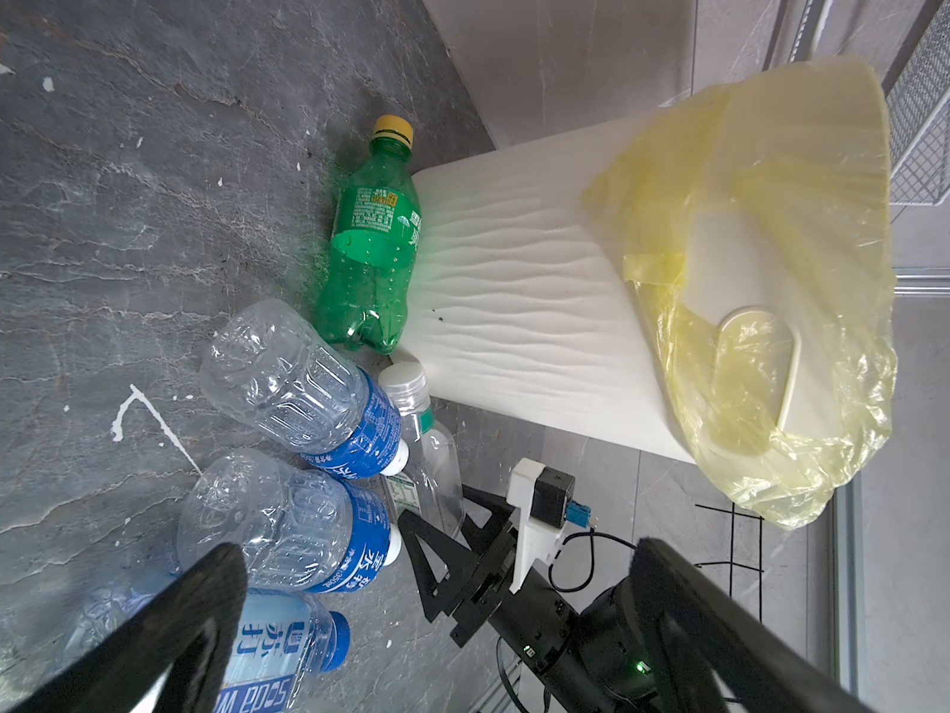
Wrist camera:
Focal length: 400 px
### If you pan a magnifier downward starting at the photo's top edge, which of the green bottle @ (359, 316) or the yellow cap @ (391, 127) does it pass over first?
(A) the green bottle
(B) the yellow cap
(B)

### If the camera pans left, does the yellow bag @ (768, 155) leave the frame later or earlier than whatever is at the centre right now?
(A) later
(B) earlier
(B)

